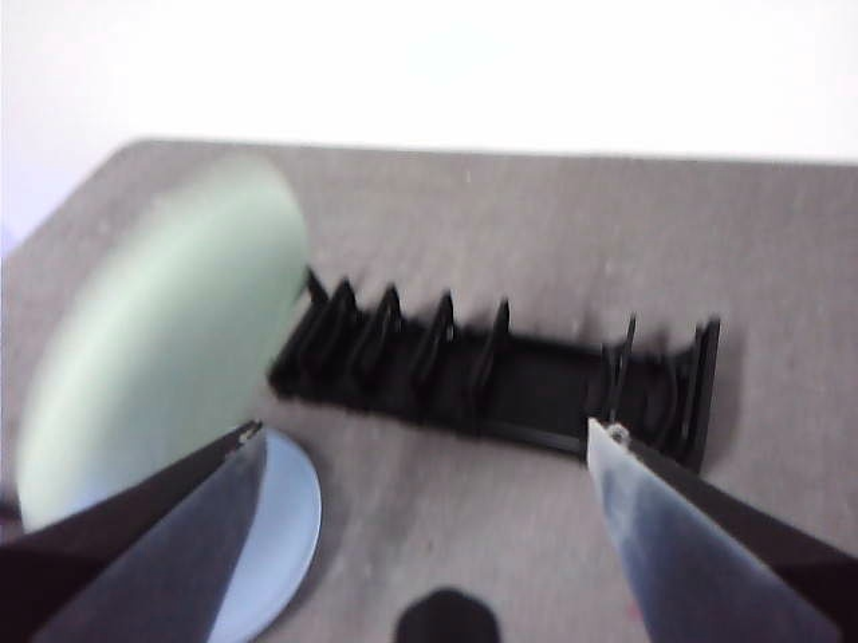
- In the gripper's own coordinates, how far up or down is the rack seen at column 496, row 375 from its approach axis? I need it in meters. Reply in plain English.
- For the arm to point straight at the rack seen at column 496, row 375, its up/down shift in the end effector's frame is 0.184 m down.
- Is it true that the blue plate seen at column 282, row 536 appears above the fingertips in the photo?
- No.
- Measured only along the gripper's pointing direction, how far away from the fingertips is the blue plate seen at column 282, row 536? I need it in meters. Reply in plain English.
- The forward distance from the fingertips along the approach axis to the blue plate seen at column 282, row 536 is 0.304 m.
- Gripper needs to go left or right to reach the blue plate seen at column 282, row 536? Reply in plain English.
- Relative to my fingers, the blue plate seen at column 282, row 536 is on my left.
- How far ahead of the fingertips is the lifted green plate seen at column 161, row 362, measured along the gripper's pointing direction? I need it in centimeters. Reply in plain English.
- The lifted green plate seen at column 161, row 362 lies ahead of the gripper tips, along the gripper axis, by 16.9 cm.
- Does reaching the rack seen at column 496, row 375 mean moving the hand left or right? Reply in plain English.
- To grasp the rack seen at column 496, row 375, the jaws have to slide right.
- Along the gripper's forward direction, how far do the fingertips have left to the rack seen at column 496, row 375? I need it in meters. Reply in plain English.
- The forward distance from the fingertips along the approach axis to the rack seen at column 496, row 375 is 0.398 m.
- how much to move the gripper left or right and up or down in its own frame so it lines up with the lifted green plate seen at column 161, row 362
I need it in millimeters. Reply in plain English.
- The in-plane displacement from the gripper axis to the lifted green plate seen at column 161, row 362 amounts to 143 mm to the left and 61 mm down.
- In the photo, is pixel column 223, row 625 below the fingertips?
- Yes.
